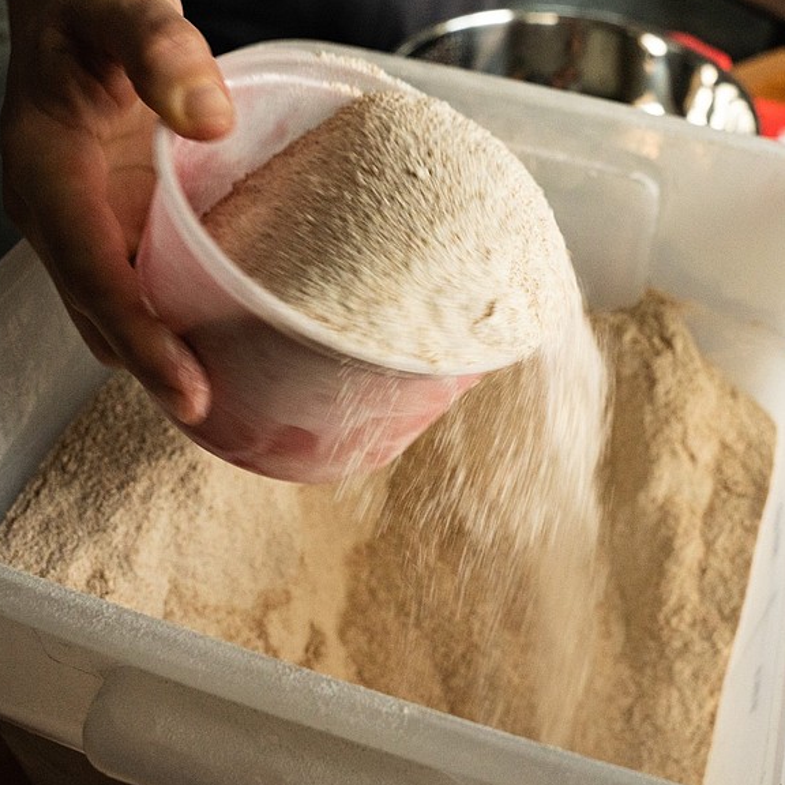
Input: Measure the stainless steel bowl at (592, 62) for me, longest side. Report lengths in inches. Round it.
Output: about 11 in
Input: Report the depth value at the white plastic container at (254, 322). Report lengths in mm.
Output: about 520 mm
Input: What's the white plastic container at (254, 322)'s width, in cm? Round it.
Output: about 19 cm
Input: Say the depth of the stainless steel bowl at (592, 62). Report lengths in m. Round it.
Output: about 1.05 m
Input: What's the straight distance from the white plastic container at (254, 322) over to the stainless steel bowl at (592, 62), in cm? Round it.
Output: about 58 cm
